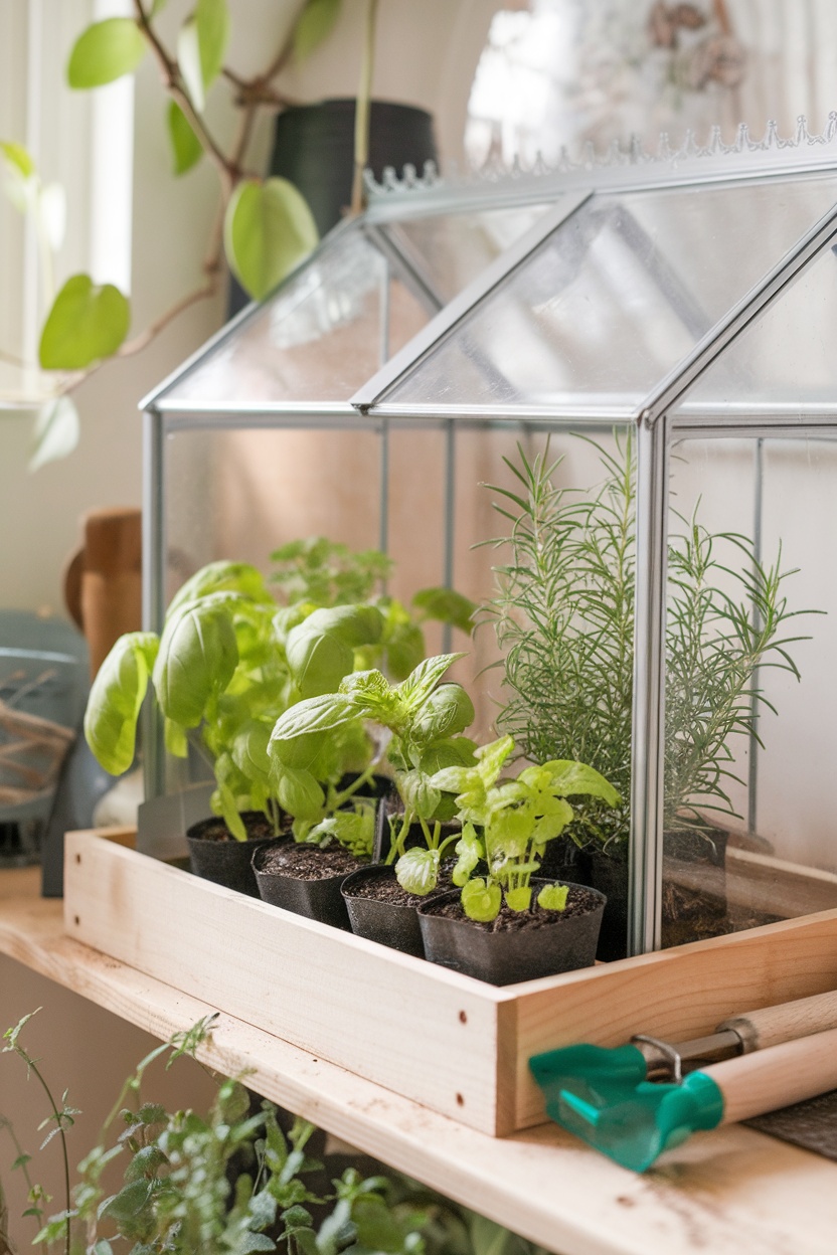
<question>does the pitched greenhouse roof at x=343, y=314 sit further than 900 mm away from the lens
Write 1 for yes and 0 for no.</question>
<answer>1</answer>
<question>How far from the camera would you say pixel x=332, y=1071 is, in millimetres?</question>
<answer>roughly 1064 mm</answer>
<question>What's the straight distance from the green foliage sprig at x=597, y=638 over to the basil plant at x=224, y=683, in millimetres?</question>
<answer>roughly 211 mm</answer>
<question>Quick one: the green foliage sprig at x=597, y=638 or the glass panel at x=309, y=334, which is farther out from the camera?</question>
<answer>the glass panel</answer>
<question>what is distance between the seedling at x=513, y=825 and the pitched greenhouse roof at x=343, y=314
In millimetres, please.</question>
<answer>roughly 466 mm</answer>
